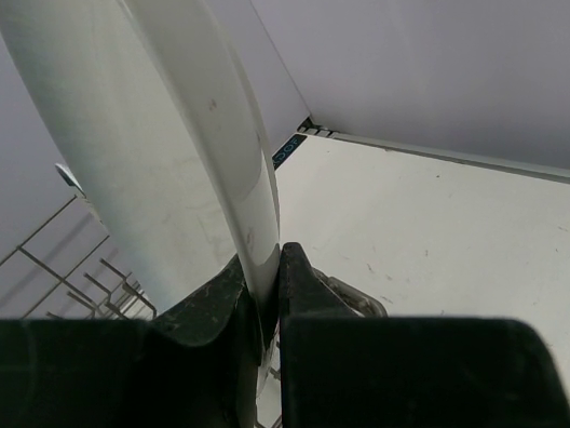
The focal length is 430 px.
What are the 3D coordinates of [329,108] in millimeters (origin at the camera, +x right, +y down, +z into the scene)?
(72, -168, 672)

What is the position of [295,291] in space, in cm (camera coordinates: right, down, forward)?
(0.2, 1.7, 9.7)

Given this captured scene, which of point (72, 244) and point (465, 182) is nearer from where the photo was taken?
point (465, 182)

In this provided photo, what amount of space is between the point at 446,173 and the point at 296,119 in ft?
0.99

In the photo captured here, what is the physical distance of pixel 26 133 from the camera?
482 millimetres

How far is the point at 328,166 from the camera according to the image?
60.3cm

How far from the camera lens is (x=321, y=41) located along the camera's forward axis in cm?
57.0

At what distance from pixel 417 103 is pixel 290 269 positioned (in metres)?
0.48

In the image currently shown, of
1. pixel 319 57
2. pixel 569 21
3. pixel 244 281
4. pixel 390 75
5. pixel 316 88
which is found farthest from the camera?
pixel 316 88

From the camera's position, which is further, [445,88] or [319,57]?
[319,57]

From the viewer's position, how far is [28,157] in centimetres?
48.9

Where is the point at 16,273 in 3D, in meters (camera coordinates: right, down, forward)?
(-0.323, 0.072, 0.511)

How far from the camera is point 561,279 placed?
0.35m

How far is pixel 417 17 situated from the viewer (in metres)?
0.44

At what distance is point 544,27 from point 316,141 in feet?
1.16

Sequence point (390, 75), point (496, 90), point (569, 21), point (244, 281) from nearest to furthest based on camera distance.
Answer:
point (244, 281) < point (569, 21) < point (496, 90) < point (390, 75)

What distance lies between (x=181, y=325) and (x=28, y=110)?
50.4 cm

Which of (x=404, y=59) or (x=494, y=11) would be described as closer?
(x=494, y=11)

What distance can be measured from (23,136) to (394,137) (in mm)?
477

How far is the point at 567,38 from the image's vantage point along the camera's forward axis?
35.5cm

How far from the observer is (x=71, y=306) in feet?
1.83

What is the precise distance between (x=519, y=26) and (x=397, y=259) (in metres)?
0.25

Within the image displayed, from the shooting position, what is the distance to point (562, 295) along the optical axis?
1.106 ft
